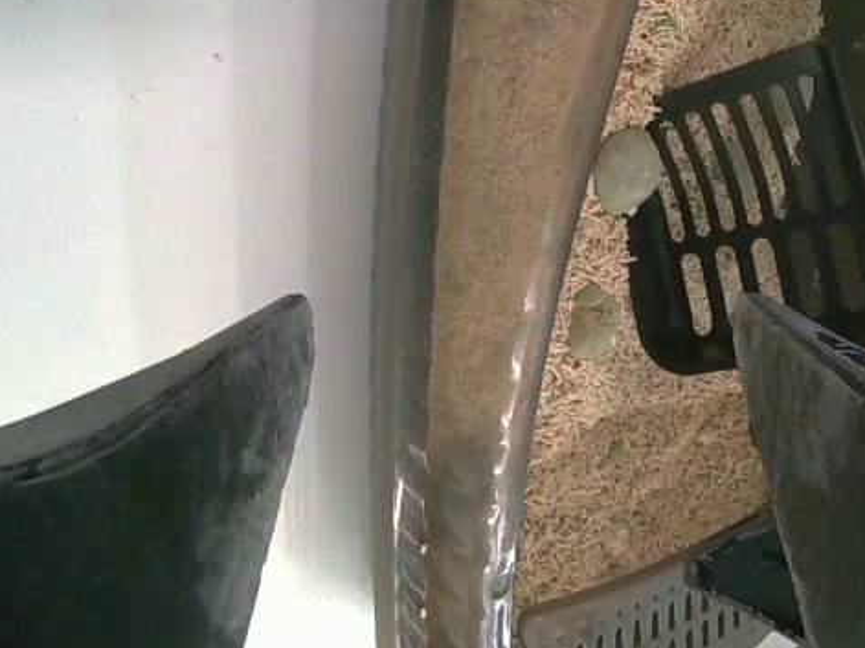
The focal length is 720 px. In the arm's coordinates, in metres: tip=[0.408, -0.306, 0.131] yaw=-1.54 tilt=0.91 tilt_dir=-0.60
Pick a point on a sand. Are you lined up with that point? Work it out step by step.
Sand: pixel (573, 435)
Spot straight below the gripper: (392, 260)
Gap right in the image ≈ 0.102 m
Gap up in the image ≈ -0.101 m
Image right, in the arm's axes = (cos(yaw), sin(yaw)) = (cos(-1.54), sin(-1.54)) = (0.031, -1.000)
Image up, in the arm's axes = (-sin(yaw), cos(yaw)) = (1.000, 0.031)
Move = gap right × image right + gap up × image up = 0.102 × (0.031, -1.000) + (-0.101) × (1.000, 0.031) = (-0.098, -0.105) m
New position = tip + move = (0.408, -0.306) + (-0.098, -0.105) = (0.310, -0.411) m
Distance to move = √((-0.098)² + (-0.105)²) = 0.144 m
Lined up (within 0.02 m)? 0.144 ≥ 0.02, so no
